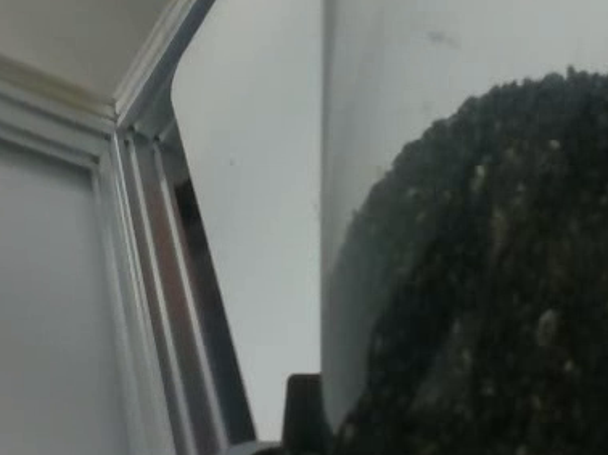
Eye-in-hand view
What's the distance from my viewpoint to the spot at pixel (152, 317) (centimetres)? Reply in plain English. The spot at pixel (152, 317) lies at roughly 77.3cm from the camera.
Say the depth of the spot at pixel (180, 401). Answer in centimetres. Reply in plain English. The depth of the spot at pixel (180, 401) is 70.7cm.
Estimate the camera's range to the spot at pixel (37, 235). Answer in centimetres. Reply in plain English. The range from the camera to the spot at pixel (37, 235) is 83.4cm.
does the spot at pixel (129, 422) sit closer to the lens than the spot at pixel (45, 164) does yes
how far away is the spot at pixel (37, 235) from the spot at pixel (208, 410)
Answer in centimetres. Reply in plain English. As the crow flies, the spot at pixel (208, 410) to the spot at pixel (37, 235) is 23.5cm.
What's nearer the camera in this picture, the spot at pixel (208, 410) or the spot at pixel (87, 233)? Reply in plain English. Comparing the spot at pixel (208, 410) and the spot at pixel (87, 233), the smaller distance from the camera belongs to the spot at pixel (208, 410).
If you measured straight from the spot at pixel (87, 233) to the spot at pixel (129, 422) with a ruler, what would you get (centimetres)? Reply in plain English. In the real scene, the spot at pixel (87, 233) and the spot at pixel (129, 422) are separated by 21.7cm, point to point.
